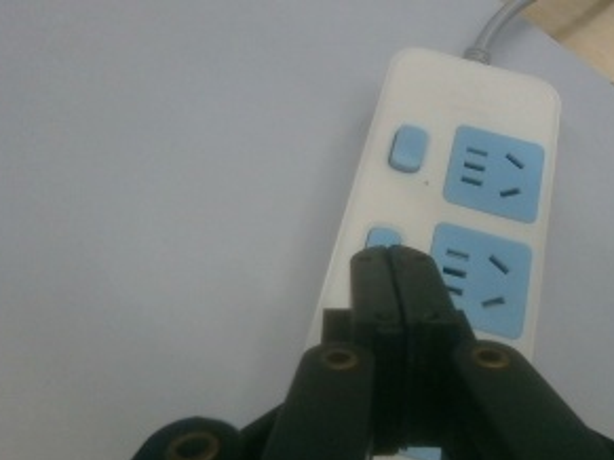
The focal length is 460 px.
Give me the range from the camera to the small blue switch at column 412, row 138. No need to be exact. 17 centimeters from the camera.
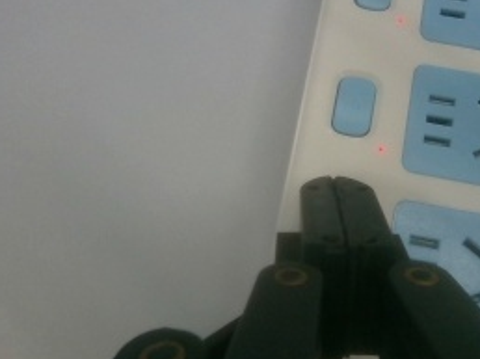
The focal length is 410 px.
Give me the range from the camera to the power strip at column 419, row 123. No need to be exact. 12 centimeters from the camera.
